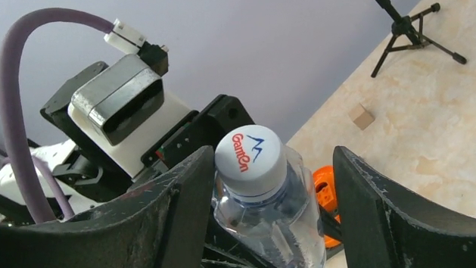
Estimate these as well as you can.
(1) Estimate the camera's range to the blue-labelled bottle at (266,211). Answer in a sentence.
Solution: Looking through the camera, the blue-labelled bottle at (266,211) is about 15.4 centimetres away.
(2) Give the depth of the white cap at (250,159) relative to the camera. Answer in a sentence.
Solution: The z-distance from the camera to the white cap at (250,159) is 14.2 centimetres.
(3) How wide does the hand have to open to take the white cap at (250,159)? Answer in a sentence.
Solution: The white cap at (250,159) has a width of 3.1 centimetres.
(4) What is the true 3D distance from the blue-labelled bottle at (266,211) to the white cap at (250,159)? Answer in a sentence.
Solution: The direct distance between the blue-labelled bottle at (266,211) and the white cap at (250,159) works out to 3.0 centimetres.
